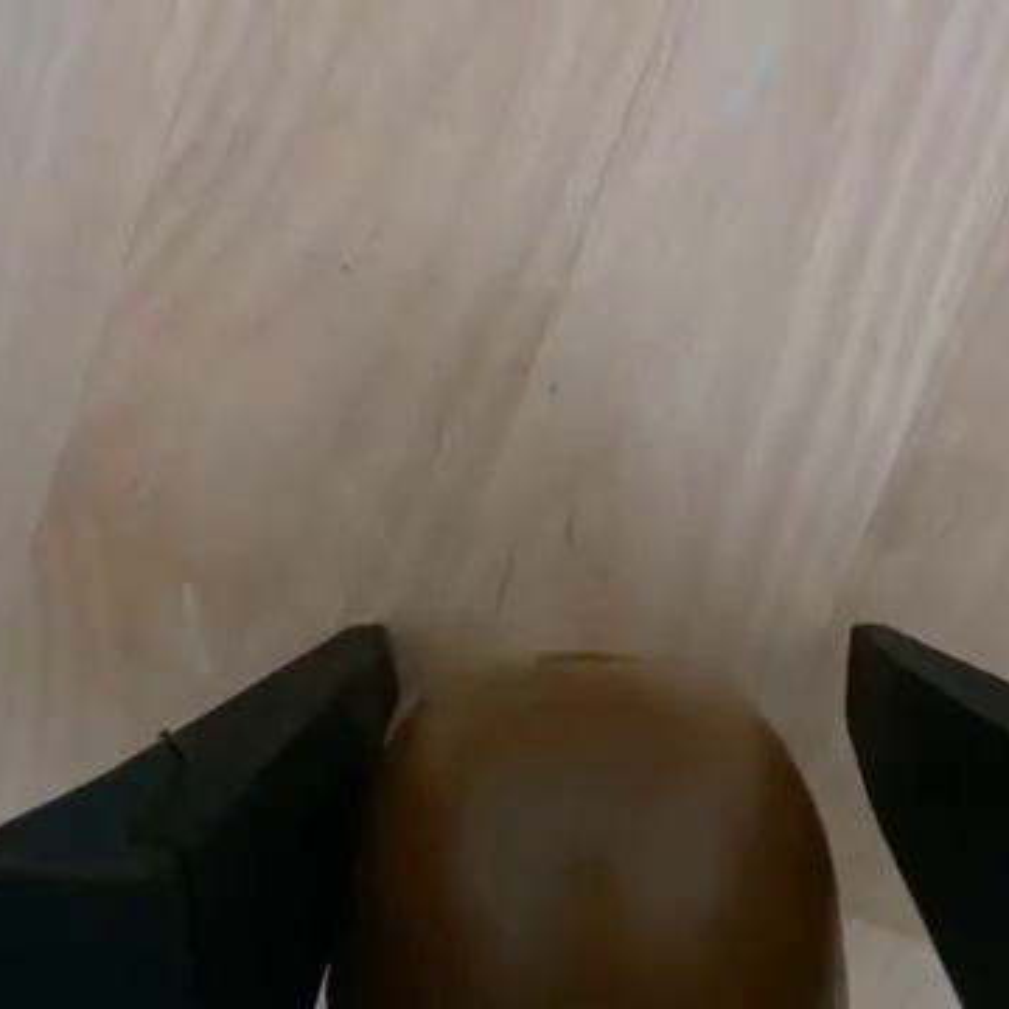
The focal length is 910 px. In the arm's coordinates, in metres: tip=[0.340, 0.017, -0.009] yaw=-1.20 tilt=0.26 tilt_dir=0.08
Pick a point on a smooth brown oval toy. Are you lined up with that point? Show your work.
Smooth brown oval toy: pixel (595, 870)
Where the gripper would land: (605, 664)
Error right in the picture: about -0.007 m
Error up in the picture: about -0.007 m
Picture right, in the arm's axes = (cos(yaw), sin(yaw)) = (cos(-1.20), sin(-1.20)) = (0.362, -0.932)
Picture up, in the arm's axes = (-sin(yaw), cos(yaw)) = (0.932, 0.362)
Move = error right * picture right + error up * picture up = -0.007 * (0.362, -0.932) + (-0.007) * (0.932, 0.362) = (-0.009, 0.004) m
New position = tip + move = (0.340, 0.017) + (-0.009, 0.004) = (0.331, 0.021) m
Length of the move = sqrt((-0.009)^2 + 0.004^2) = 0.010 m
Lined up (within 0.02 m)? 0.010 < 0.02, so yes
